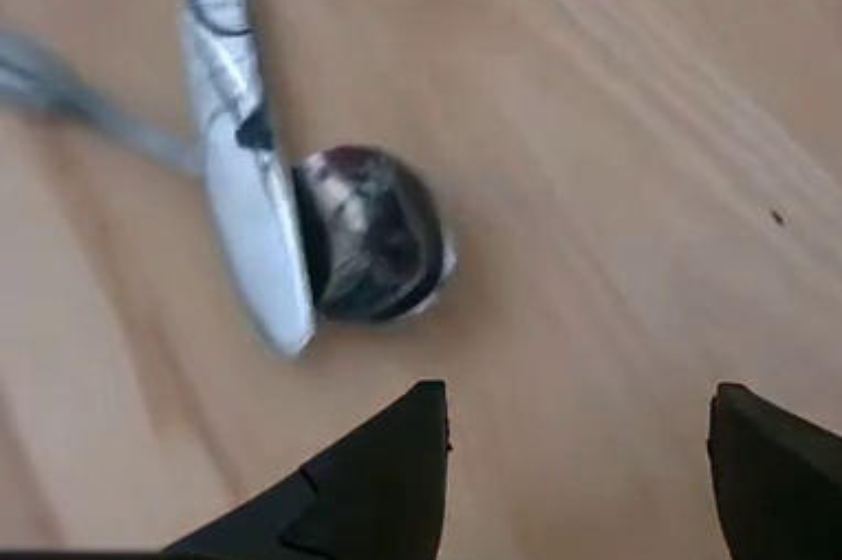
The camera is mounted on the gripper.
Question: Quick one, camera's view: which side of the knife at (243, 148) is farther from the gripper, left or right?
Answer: left

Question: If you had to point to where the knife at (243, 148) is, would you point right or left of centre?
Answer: left

